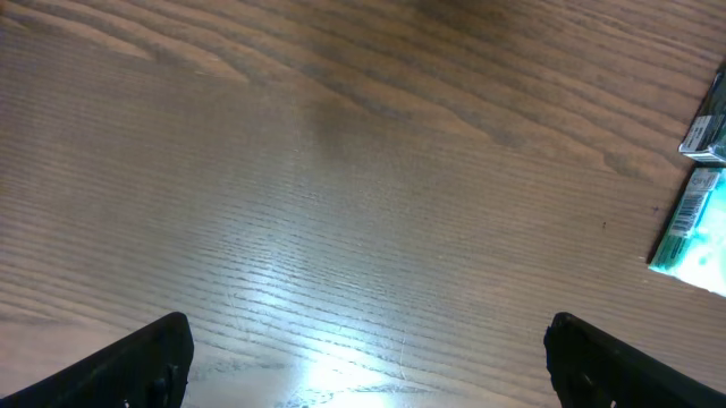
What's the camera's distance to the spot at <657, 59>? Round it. 24 centimeters
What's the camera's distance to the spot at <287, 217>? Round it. 25 centimeters
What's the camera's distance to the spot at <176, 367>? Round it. 9 centimeters
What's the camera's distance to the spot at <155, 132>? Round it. 24 centimeters
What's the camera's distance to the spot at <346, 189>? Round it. 25 centimeters
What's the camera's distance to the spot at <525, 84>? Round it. 24 centimeters
